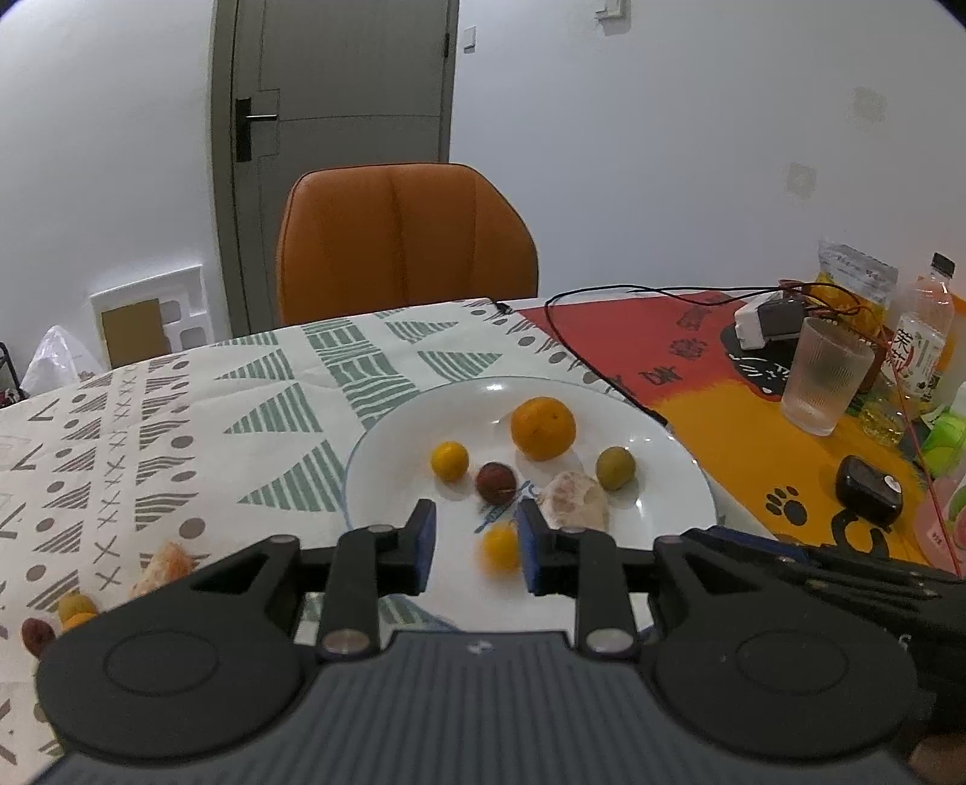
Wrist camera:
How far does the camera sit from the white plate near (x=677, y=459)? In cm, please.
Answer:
26.2 cm
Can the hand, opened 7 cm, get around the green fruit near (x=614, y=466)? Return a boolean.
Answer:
true
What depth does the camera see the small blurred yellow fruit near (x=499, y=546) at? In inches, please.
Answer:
8.6 in
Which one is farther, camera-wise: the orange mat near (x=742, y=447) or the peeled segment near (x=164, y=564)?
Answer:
the orange mat
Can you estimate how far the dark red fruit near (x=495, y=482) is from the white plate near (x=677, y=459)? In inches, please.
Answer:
4.5 in
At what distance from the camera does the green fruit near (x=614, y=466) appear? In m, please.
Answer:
0.268 m
